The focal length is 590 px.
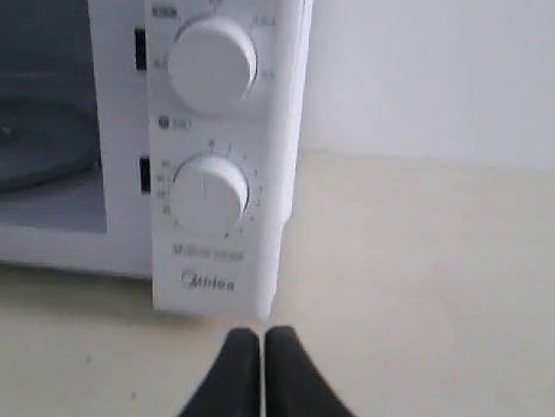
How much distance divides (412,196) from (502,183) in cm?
11.1

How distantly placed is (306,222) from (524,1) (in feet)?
0.979

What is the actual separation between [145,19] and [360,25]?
0.344 m

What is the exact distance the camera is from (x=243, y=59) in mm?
298

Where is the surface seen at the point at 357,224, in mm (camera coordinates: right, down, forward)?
(74, 14, 549)

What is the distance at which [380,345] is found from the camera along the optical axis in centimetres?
41.2

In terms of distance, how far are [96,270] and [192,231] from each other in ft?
0.365

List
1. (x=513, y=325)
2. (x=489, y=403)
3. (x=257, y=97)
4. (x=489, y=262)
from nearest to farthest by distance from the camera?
(x=257, y=97)
(x=489, y=403)
(x=513, y=325)
(x=489, y=262)

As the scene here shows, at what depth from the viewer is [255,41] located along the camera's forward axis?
11.97 inches

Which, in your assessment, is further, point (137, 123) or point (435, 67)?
point (435, 67)

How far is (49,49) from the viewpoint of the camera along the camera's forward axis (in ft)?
1.950

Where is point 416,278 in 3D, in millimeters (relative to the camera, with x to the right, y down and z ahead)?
(112, 57, 483)

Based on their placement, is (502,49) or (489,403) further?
(502,49)

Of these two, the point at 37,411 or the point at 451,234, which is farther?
the point at 451,234

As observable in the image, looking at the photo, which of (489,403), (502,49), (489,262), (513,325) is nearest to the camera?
(489,403)

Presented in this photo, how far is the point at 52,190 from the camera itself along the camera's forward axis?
45.8cm

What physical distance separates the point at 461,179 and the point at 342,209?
0.157 metres

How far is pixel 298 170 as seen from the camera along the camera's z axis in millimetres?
637

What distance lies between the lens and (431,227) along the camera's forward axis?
55.3cm

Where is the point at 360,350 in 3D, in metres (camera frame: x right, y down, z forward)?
(0.057, 0.097, 0.406)

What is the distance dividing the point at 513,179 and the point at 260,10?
0.448 metres

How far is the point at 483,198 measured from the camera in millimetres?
609

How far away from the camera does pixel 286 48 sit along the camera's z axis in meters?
0.307
